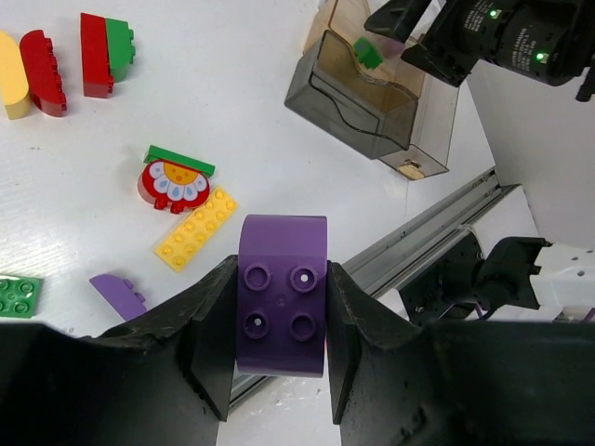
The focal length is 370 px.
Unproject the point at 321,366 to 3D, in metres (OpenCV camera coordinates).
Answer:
(0.008, 0.050, 0.131)

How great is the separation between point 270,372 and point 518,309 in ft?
2.099

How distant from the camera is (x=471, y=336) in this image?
33mm

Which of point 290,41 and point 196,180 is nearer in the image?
point 196,180

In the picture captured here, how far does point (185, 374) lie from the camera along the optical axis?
0.238 ft

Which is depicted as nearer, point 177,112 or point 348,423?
point 348,423

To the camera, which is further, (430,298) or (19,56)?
(430,298)

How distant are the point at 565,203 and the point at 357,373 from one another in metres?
0.771

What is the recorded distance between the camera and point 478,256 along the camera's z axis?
60.1 centimetres

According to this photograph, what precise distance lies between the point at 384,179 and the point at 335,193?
94 mm

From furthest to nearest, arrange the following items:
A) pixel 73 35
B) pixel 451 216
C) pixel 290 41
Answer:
1. pixel 451 216
2. pixel 290 41
3. pixel 73 35

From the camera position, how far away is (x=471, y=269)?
0.506m

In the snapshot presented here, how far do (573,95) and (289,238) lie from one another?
676 millimetres

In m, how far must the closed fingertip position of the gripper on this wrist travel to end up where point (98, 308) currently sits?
0.253

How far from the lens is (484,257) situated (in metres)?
0.609

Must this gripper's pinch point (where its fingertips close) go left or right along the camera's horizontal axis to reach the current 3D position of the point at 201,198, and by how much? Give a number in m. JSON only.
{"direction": "left", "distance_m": 0.087}

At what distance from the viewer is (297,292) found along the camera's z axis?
13.2cm

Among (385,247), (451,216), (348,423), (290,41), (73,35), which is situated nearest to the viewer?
(348,423)

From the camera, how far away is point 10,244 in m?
0.298

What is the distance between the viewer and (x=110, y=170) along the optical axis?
34.3cm

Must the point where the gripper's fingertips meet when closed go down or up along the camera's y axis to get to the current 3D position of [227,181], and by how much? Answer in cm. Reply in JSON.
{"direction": "up", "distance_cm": 6.6}

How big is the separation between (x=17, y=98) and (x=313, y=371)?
1.033 ft

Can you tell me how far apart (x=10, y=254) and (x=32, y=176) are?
0.068 metres

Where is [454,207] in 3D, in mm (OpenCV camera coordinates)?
(271, -32, 630)

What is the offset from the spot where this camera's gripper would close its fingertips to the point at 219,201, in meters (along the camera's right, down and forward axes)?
(-0.076, -0.043, 0.237)

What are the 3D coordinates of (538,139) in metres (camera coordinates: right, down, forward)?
(0.437, -0.157, 0.654)

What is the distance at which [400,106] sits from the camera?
1.663 ft
